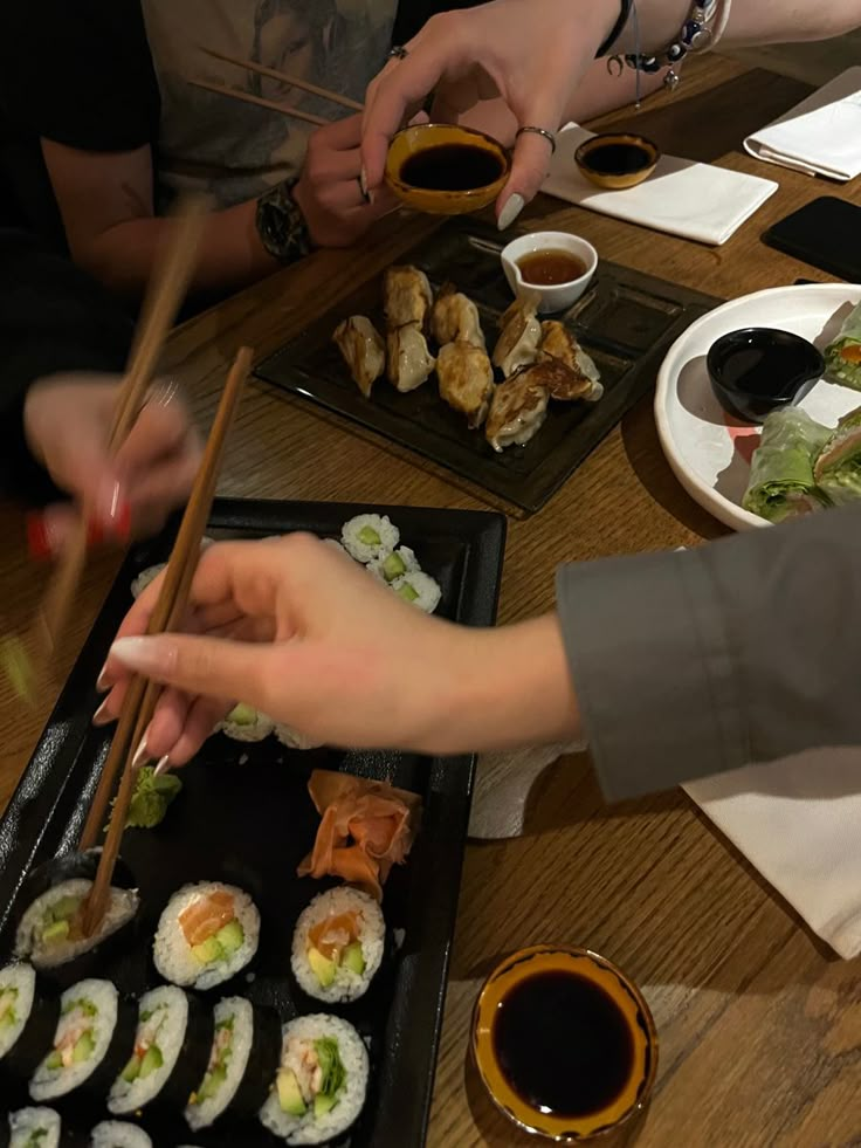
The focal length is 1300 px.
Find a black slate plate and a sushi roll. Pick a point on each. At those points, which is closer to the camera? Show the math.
Black slate plate: pixel (445, 434), depth ≈ 69.5 cm
Sushi roll: pixel (236, 1063), depth ≈ 48.8 cm
Depths: 48.8 < 69.5
Closer to the camera: sushi roll
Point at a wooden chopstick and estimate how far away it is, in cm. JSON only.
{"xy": [160, 623], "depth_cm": 49.2}
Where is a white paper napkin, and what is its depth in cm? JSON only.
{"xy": [663, 194], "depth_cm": 82.6}
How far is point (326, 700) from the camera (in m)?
0.45
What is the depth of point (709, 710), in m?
0.45
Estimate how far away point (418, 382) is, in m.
0.72
